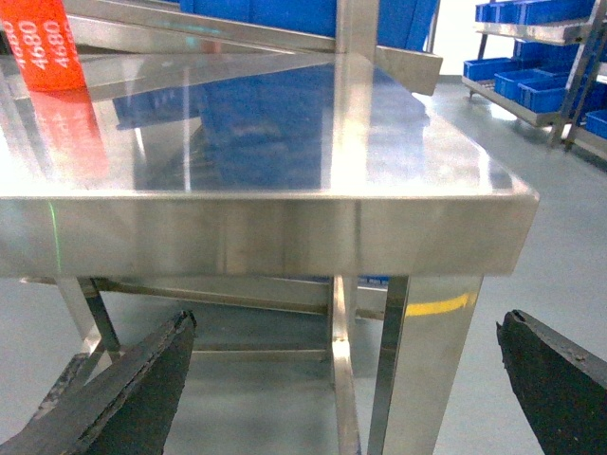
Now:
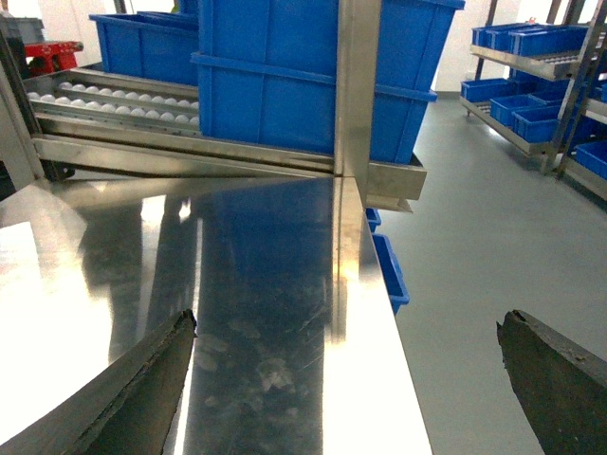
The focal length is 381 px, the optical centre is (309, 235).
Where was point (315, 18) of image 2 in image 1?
out of view
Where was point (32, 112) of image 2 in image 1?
out of view
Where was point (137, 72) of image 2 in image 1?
out of view
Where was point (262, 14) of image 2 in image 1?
out of view
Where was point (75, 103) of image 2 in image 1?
out of view
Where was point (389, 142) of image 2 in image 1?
[399, 22]
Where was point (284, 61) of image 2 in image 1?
out of view
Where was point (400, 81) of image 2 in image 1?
out of view
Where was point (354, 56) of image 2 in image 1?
out of view
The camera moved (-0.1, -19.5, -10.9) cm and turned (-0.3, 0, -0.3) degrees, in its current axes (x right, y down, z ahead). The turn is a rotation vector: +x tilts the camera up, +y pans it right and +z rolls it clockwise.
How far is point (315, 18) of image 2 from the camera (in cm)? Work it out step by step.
In image 1: out of view, so can't triangulate
Estimated depth ≈ 67.9 cm
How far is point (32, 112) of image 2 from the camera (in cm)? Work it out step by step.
In image 1: out of view, so can't triangulate
Estimated depth ≈ 70.7 cm
